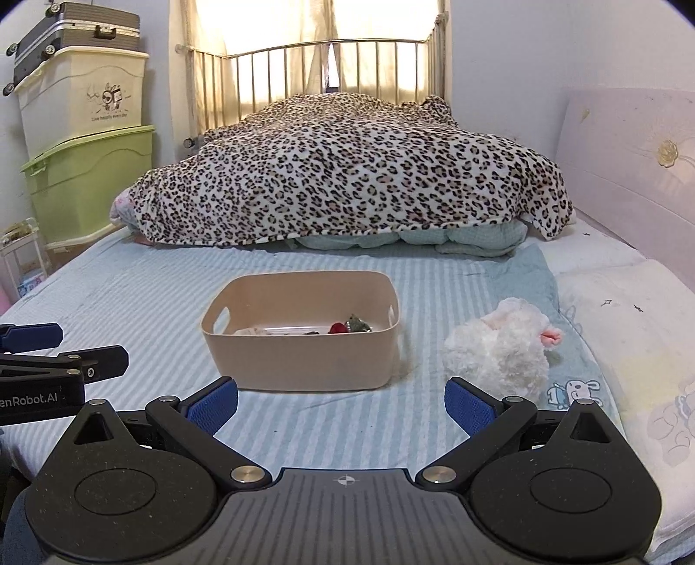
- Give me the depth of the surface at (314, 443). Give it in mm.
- 410 millimeters
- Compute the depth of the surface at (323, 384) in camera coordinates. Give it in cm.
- 47.7 centimeters
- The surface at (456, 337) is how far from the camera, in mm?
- 445 millimeters
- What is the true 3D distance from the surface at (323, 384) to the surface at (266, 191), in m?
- 0.633 meters
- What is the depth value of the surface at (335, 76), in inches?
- 69.5 inches
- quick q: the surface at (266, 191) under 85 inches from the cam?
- yes
